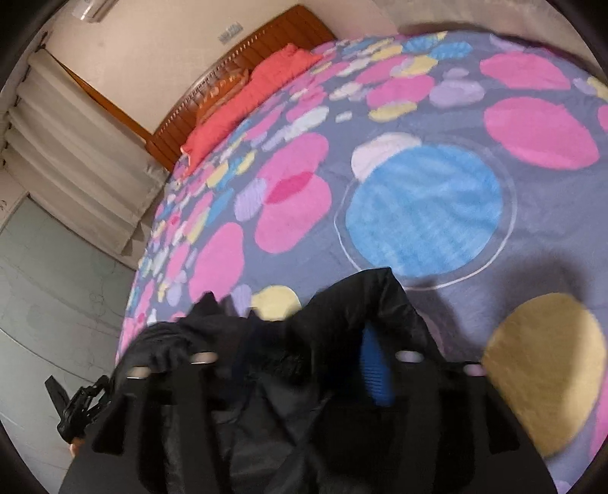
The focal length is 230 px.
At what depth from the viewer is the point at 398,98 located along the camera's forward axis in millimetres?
276

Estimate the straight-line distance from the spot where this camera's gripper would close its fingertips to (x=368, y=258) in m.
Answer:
0.088

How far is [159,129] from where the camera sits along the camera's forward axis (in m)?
1.254

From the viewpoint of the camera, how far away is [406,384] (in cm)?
6.2

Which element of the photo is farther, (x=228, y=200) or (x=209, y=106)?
(x=209, y=106)

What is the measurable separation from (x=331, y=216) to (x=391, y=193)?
6.8 cm

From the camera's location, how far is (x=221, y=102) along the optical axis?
94.2 cm

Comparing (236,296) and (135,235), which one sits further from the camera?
(135,235)

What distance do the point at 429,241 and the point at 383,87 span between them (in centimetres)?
33.3

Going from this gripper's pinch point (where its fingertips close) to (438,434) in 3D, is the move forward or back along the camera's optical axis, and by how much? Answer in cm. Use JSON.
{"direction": "back", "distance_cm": 8.9}

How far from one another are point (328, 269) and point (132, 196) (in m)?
2.045

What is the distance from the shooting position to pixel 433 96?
23.1cm

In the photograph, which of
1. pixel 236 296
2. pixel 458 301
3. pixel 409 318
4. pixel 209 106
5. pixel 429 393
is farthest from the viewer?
pixel 209 106

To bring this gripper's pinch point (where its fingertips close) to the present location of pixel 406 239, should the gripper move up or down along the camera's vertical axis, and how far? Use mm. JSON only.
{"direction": "up", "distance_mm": 49}

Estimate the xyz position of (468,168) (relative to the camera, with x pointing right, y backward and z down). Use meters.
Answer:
(0.142, -0.160, -0.076)

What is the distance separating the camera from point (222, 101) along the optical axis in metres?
0.940

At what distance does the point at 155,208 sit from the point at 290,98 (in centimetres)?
171.5

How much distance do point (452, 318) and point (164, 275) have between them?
636 mm

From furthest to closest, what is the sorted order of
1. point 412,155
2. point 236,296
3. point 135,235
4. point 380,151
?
point 135,235 > point 236,296 > point 380,151 > point 412,155

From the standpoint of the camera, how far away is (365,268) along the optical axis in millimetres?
190

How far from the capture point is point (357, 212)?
224 millimetres

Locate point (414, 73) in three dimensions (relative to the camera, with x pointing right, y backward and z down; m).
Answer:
(0.189, -0.286, -0.320)

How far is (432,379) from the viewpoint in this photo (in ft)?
0.199

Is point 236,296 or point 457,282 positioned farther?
point 236,296

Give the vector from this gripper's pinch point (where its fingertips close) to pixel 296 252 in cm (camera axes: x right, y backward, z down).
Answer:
(-1.4, -12.4, -3.9)

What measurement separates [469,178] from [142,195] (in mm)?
2103

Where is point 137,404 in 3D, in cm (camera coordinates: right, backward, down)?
(-5.2, -4.6, 4.5)
